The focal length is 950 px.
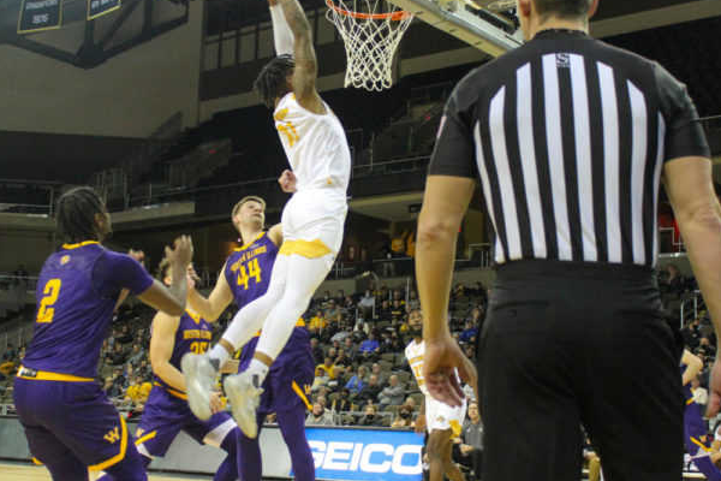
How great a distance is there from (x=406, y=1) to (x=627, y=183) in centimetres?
643

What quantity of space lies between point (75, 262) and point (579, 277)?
9.46ft

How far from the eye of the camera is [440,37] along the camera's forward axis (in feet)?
99.7

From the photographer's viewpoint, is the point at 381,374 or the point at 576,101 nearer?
the point at 576,101

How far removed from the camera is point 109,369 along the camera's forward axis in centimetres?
2464

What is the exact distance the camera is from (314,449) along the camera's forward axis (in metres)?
14.8

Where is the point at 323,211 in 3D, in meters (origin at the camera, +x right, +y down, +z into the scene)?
(-0.20, -0.16, 5.21)

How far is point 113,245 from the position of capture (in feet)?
115

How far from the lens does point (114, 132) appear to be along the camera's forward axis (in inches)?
1361

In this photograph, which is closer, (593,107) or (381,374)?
(593,107)

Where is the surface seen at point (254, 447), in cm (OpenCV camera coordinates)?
(-66, 128, 584)

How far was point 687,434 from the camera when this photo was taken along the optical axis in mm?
9293

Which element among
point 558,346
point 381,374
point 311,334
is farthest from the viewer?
point 311,334

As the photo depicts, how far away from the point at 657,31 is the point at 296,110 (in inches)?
916

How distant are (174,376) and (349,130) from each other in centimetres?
2336

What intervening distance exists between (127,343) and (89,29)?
1194 cm

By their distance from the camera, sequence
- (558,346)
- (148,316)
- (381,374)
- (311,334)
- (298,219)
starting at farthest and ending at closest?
(148,316)
(311,334)
(381,374)
(298,219)
(558,346)

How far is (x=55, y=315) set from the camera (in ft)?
14.4

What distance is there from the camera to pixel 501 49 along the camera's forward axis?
377 inches

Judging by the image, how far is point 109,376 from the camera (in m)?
23.7

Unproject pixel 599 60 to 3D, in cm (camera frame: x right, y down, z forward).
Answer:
(59, -45, 239)

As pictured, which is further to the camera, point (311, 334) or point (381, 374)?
point (311, 334)

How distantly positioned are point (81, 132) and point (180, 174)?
212 inches
